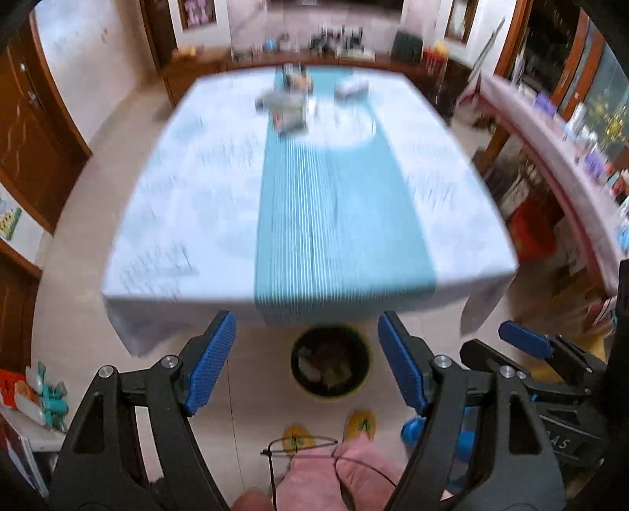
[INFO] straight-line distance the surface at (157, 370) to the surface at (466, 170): 541 mm.
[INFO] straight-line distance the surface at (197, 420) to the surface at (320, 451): 475 mm.
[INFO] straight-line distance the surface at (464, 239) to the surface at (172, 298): 421 mm.
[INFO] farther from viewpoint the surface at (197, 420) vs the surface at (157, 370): The surface at (197, 420).
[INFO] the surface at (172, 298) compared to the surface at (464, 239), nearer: The surface at (172, 298).
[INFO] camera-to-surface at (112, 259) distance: 283 mm.
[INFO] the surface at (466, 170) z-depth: 397 mm.
